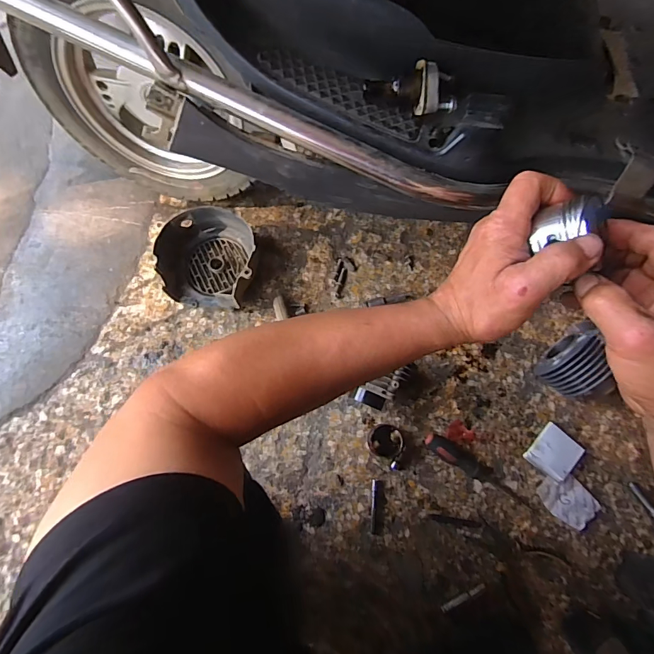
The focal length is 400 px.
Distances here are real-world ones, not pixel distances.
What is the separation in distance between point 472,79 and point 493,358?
0.467 m

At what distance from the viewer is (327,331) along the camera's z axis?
0.287 m

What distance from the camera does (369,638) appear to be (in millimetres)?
585

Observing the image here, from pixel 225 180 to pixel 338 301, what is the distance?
292mm

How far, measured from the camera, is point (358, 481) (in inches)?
25.57

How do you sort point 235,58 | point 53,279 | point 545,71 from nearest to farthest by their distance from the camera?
1. point 235,58
2. point 545,71
3. point 53,279

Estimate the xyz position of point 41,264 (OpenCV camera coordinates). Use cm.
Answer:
(-53.6, -11.7, 75.4)

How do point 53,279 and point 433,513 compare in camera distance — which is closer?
point 433,513

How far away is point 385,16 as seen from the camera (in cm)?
31.3

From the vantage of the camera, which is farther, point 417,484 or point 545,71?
point 417,484

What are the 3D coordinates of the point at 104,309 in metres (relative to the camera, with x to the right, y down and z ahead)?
(-0.405, -0.032, 0.729)

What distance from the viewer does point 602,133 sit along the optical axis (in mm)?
424

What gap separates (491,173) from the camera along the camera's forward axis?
35.1cm

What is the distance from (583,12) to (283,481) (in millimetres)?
699

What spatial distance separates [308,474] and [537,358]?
1.428 feet

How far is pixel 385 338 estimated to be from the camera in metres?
0.287

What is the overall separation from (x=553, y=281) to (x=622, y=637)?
596 millimetres

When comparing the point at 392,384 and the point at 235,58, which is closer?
the point at 235,58

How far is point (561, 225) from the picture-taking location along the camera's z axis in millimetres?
261

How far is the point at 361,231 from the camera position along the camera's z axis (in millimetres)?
763

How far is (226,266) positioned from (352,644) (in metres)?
0.633

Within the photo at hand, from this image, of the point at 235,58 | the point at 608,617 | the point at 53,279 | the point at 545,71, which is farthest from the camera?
the point at 53,279

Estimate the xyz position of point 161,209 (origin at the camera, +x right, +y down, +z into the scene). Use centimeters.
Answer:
(-32.2, -22.9, 78.1)
